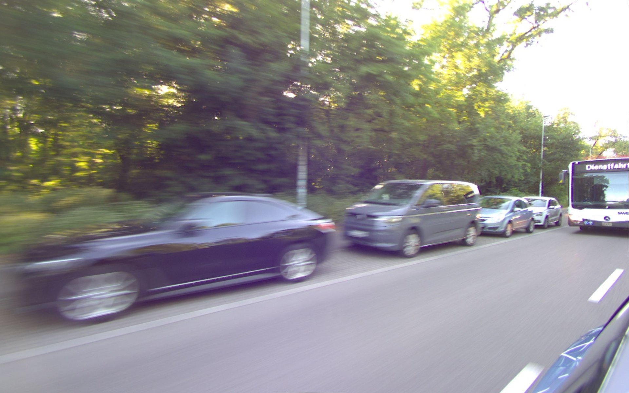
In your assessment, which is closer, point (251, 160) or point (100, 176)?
point (251, 160)

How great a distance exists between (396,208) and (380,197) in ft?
3.85

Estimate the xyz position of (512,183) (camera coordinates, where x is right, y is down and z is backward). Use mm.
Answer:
(18032, -765, -29008)

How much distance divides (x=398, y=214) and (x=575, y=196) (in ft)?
38.1

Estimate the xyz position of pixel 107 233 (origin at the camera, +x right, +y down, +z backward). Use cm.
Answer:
(-248, 48, -398)

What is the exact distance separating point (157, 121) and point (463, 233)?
29.6 ft

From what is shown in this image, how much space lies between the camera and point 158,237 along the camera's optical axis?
4112 millimetres

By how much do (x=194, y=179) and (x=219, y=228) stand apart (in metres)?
5.47

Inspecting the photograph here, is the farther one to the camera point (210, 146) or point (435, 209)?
point (210, 146)

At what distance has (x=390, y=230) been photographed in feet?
24.4

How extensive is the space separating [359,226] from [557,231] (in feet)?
35.3

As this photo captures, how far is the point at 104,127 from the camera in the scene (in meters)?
7.70

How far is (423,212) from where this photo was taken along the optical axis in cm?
795

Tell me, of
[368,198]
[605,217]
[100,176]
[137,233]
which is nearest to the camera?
[137,233]

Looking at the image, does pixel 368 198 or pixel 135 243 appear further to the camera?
pixel 368 198

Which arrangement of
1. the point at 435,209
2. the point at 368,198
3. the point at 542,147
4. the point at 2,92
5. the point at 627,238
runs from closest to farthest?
the point at 2,92 < the point at 435,209 < the point at 368,198 < the point at 627,238 < the point at 542,147

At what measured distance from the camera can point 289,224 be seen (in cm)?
531

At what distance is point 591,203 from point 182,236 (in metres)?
15.6

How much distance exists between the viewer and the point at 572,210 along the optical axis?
13.5 metres

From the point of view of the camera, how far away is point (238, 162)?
1049cm

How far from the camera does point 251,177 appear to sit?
10728mm

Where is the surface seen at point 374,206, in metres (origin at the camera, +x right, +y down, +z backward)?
(1.56, 0.33, -7.95)

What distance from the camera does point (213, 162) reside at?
32.7 ft
